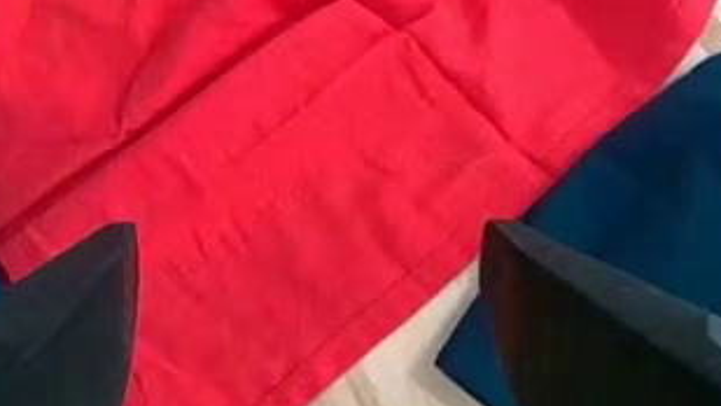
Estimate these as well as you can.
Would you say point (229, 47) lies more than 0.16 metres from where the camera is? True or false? true
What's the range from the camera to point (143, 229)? about 35.2 centimetres
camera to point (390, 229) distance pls about 35.5 centimetres
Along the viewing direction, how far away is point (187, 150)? about 35.8 centimetres
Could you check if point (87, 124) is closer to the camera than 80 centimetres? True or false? true
